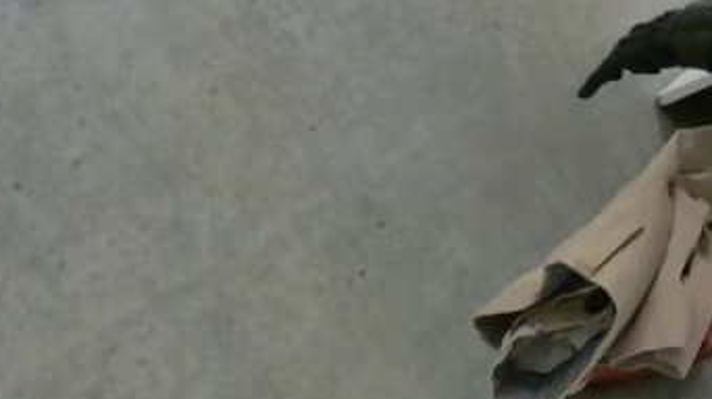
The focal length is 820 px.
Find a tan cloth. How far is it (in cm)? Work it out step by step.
Location: (627, 294)
Edges: (587, 225), (698, 346)
Span in pixels = sqrt((698 - 587)**2 + (346 - 225)**2) = 164 px
True span ~ 10.9 cm
Distance from the camera = focal length * true span / span in pixels = 820 * 10.9 / 164 = 54.5 cm
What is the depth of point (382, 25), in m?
1.129
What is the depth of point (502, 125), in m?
1.273
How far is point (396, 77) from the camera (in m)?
1.114
